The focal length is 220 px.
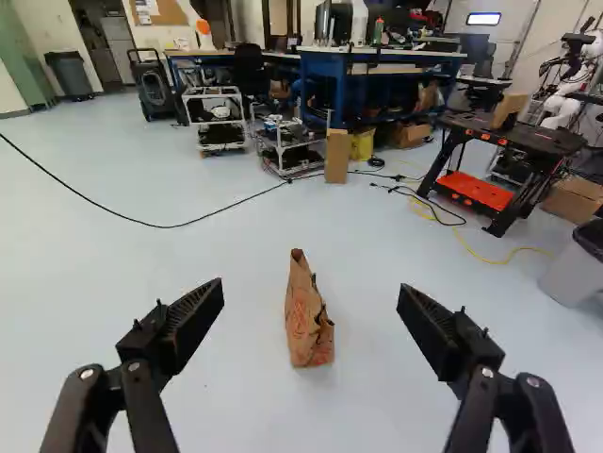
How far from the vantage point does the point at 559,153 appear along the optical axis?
3.831 ft

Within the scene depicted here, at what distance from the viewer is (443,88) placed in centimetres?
275.0

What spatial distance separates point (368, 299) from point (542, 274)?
1.094m

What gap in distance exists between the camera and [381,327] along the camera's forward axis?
1050 millimetres

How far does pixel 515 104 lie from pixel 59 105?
7645mm

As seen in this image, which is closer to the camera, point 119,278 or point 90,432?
point 90,432

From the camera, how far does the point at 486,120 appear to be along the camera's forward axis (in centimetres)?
158.4

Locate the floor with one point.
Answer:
(94, 274)

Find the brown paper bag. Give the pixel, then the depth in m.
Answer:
[306,326], 0.815 m

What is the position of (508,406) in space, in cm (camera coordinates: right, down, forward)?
(9.3, 7.9, 10.2)

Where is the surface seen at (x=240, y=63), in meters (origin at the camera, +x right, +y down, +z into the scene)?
(-0.889, -2.257, 2.927)

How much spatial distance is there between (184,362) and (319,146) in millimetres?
2530

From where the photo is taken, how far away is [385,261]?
4.485 feet

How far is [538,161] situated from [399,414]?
1590mm

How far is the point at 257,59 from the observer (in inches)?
116.52

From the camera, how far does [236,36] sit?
5.720 m

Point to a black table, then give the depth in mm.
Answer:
(545, 139), 1338 mm

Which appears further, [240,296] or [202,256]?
[202,256]

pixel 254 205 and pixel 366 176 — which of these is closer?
pixel 254 205

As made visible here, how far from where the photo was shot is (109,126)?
335.2 centimetres
